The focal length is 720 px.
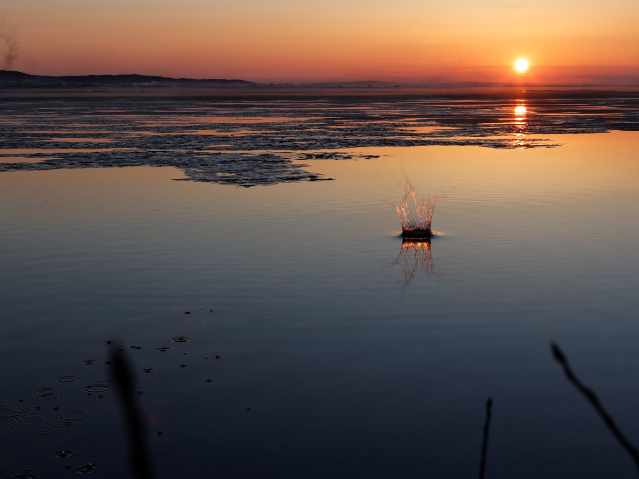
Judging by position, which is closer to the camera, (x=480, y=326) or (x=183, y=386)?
(x=183, y=386)

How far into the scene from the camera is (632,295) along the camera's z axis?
32.8 feet

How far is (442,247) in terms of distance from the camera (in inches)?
523

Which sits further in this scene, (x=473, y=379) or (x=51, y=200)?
(x=51, y=200)

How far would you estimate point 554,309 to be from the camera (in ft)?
30.6

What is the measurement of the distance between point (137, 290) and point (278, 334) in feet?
9.21

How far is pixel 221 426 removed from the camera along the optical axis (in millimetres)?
6266

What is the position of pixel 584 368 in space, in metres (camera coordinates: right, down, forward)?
(2.74, 1.33, 7.50)

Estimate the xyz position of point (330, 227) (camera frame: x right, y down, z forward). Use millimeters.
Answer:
(226, -256, 14897)

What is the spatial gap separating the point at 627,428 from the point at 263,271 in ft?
20.7

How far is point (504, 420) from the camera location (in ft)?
20.9

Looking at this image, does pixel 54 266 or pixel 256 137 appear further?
pixel 256 137

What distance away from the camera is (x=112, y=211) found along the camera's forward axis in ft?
55.1

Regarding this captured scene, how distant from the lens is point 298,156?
2929 cm

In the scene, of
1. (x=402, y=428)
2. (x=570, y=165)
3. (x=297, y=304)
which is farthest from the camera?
(x=570, y=165)

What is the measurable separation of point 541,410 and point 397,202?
1218cm

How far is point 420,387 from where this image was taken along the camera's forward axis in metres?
7.05

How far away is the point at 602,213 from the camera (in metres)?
16.3

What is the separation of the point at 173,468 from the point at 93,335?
3275mm

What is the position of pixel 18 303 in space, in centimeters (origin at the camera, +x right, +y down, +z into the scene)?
(-408, 87, 968)

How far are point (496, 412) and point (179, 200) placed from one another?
13.2m

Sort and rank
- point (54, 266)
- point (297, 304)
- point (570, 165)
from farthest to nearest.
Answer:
point (570, 165), point (54, 266), point (297, 304)

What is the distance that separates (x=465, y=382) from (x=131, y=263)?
6615 millimetres
